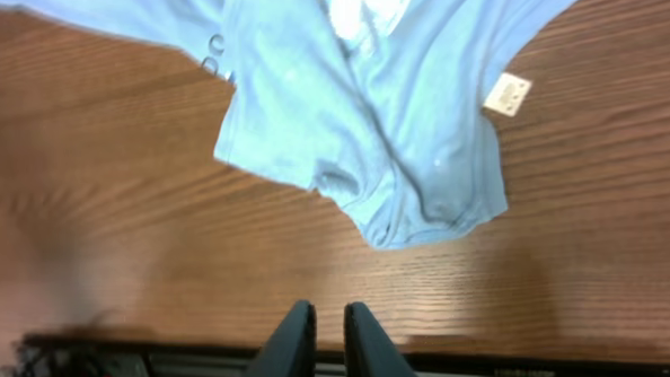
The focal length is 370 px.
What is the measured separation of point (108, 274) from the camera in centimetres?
43.8

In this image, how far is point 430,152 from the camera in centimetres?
29.0

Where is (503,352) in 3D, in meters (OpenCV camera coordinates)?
(0.140, 0.137, 0.306)

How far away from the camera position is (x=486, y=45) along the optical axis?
10.17 inches

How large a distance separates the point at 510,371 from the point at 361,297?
0.442 feet

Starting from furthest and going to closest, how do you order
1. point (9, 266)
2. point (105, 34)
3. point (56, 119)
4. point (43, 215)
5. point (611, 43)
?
point (9, 266) > point (43, 215) > point (56, 119) > point (105, 34) > point (611, 43)

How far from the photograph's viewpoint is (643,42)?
236mm

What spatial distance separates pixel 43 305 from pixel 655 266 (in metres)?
0.683

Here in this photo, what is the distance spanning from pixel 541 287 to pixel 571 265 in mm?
28

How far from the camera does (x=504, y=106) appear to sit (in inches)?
10.59

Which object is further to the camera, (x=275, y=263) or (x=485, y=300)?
(x=275, y=263)

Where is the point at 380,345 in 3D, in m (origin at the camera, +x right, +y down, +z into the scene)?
(0.008, 0.029, 0.068)

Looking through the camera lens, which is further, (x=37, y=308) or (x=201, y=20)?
(x=37, y=308)

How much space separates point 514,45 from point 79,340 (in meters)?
0.605

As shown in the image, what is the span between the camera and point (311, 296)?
0.364 metres

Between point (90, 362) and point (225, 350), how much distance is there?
0.192 m

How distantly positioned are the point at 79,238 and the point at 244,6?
1.149 ft

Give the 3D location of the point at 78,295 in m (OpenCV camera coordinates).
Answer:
(-0.333, 0.139, 0.465)

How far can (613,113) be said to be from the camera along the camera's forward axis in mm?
252

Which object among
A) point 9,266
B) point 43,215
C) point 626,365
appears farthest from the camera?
point 9,266

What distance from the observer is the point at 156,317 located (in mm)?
436

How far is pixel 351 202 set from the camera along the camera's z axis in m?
0.296

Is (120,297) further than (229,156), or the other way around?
(120,297)
